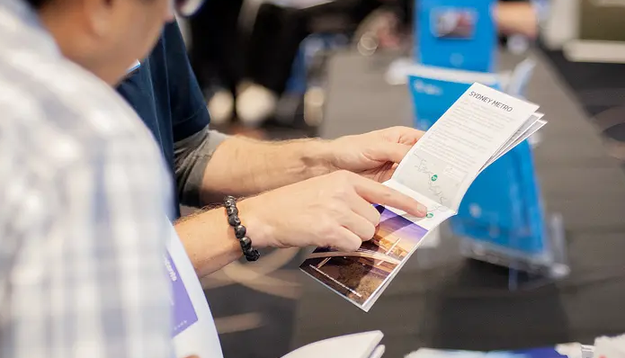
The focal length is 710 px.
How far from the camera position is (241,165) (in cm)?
119

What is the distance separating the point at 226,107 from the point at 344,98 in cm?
225

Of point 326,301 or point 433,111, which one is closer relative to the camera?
point 326,301

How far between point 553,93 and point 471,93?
1355mm

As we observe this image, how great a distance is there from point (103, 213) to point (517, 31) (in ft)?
8.90

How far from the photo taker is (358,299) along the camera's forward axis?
2.70 ft

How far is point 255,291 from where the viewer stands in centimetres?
240

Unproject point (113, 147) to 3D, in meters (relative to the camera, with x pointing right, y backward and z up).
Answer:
(-0.12, -0.44, 0.02)

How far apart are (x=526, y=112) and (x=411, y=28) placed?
2.64m

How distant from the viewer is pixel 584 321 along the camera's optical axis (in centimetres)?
109

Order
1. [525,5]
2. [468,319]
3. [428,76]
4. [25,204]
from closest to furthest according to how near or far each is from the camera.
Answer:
1. [25,204]
2. [468,319]
3. [428,76]
4. [525,5]

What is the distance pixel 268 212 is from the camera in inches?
35.8

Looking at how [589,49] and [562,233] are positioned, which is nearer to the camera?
[562,233]

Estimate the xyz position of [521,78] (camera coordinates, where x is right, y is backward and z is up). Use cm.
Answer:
(44, -147, 21)

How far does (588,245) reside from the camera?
132 centimetres

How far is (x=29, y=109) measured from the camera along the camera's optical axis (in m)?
0.45

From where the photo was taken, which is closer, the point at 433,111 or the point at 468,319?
the point at 468,319

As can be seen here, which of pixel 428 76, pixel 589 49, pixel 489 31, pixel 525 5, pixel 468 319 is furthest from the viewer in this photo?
pixel 589 49

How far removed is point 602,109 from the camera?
144 inches

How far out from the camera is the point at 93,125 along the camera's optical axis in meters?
0.45

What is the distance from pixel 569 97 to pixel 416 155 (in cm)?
143

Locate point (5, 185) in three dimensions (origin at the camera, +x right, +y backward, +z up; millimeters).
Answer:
(-183, -425, -4)

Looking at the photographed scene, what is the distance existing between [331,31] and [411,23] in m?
0.91
